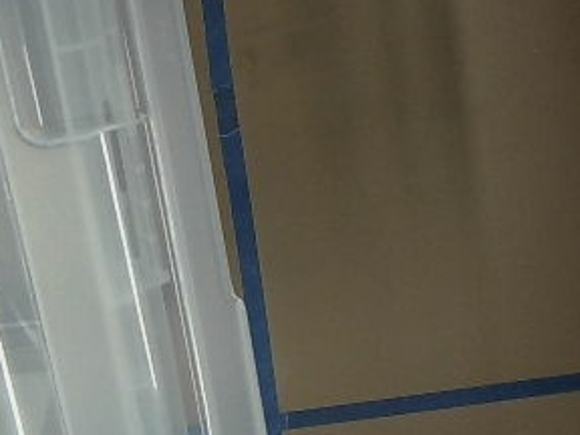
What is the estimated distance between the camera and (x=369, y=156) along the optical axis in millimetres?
461

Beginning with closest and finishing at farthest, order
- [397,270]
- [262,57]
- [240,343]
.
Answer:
[240,343]
[262,57]
[397,270]

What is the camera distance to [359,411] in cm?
49.7

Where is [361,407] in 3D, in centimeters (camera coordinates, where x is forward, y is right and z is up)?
(49.7, 3.7, -9.9)

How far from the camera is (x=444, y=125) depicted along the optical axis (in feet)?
1.510

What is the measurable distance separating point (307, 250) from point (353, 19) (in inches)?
4.56

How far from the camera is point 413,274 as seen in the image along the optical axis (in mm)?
479

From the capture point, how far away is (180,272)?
0.291m

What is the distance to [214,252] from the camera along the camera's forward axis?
0.283 metres

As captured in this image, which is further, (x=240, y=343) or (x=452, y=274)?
(x=452, y=274)

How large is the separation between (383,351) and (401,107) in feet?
0.414

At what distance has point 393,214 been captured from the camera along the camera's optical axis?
1.542 feet

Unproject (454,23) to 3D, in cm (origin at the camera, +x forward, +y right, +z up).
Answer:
(44.7, 7.7, 9.2)

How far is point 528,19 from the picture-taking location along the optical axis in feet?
1.475

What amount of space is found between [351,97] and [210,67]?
6.9cm

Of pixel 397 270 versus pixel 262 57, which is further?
pixel 397 270

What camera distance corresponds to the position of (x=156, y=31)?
27.3cm

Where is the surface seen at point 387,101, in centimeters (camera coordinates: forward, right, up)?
(45.5, 4.7, 5.6)

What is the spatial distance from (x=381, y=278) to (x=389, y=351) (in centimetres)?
4.0

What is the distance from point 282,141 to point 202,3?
0.077m

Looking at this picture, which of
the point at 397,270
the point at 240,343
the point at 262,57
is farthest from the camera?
the point at 397,270

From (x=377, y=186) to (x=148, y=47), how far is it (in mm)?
213
